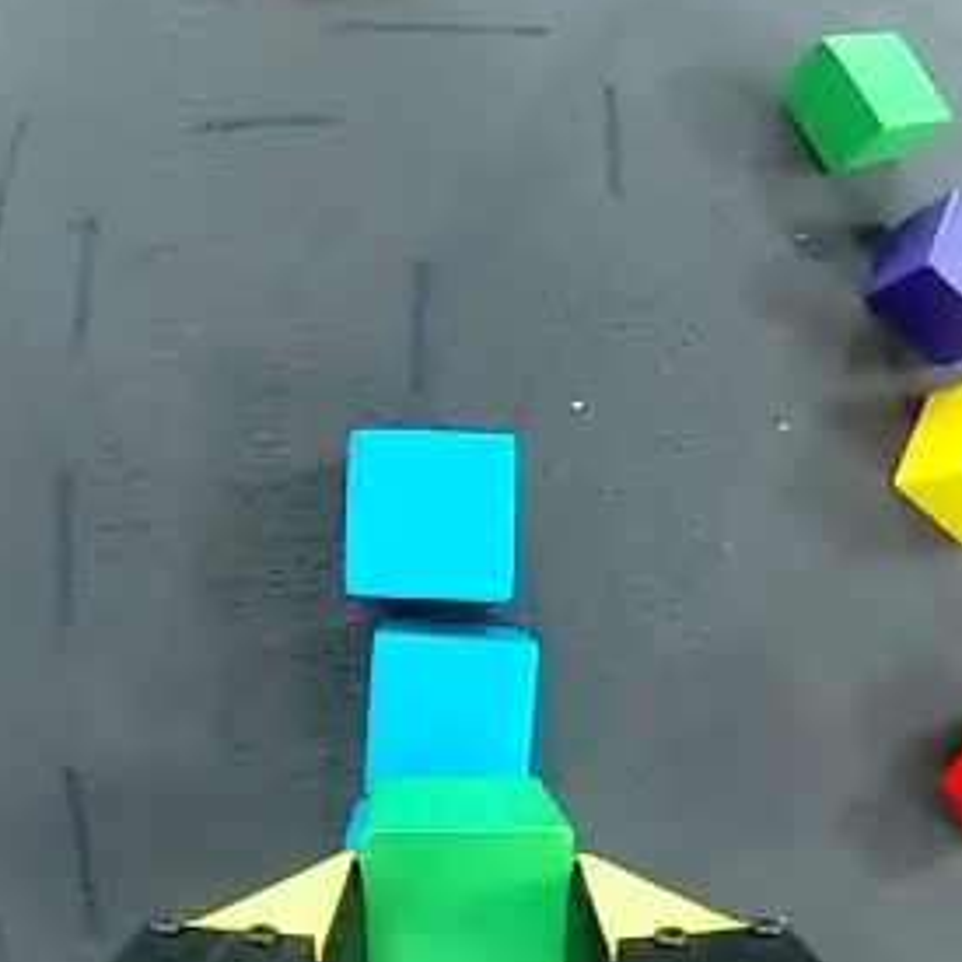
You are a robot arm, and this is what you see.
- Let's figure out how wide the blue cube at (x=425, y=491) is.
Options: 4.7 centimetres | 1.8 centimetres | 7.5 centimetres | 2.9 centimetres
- 2.9 centimetres
